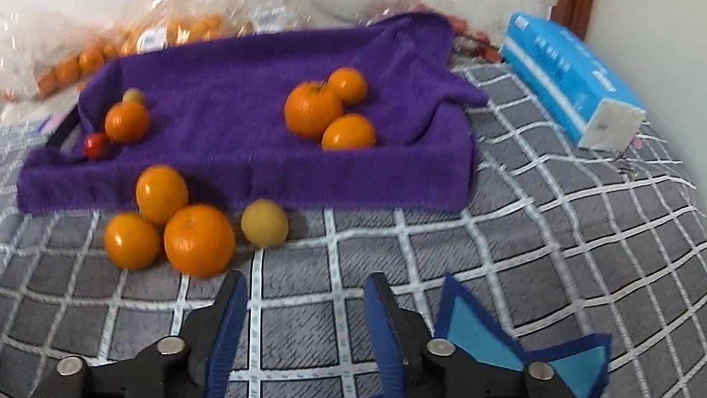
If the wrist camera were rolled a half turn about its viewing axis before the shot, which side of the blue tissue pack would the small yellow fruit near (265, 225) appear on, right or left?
Right
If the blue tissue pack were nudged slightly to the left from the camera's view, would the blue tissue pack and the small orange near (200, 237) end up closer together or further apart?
Closer together
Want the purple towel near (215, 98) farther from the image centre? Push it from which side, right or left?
Right
